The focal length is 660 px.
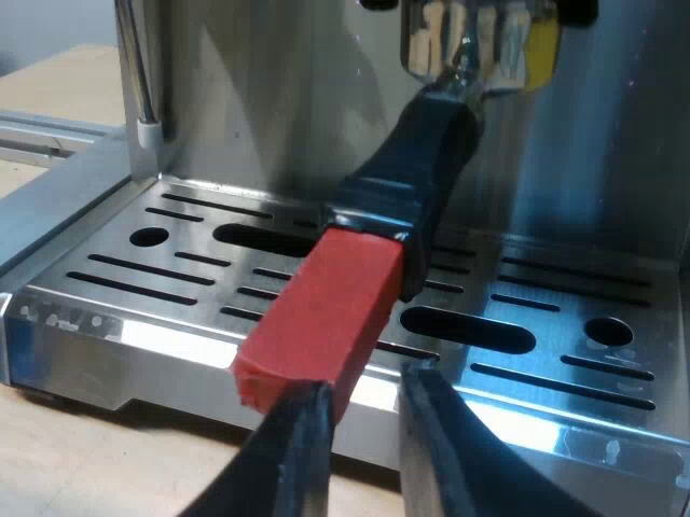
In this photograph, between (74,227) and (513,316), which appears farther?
(74,227)

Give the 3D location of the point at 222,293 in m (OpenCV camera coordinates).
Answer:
(-0.060, 0.011, 0.301)

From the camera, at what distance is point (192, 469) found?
0.282m

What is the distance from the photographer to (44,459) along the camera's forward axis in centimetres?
28.8

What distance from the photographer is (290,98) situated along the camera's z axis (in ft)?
1.077

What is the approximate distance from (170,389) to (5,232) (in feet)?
0.511

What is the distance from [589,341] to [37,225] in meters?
0.286

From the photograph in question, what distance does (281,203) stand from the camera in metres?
0.362

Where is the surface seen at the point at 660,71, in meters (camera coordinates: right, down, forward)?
(0.127, -0.082, 0.275)

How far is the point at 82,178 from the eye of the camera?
1.316ft

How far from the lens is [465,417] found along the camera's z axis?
93 mm

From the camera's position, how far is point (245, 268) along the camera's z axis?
319 mm

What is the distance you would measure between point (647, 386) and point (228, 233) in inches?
8.46

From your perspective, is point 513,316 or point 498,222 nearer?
point 513,316

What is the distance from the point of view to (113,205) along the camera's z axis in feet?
1.207

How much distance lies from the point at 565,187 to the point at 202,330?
0.180 meters

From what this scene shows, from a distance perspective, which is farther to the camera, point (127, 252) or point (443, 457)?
point (127, 252)
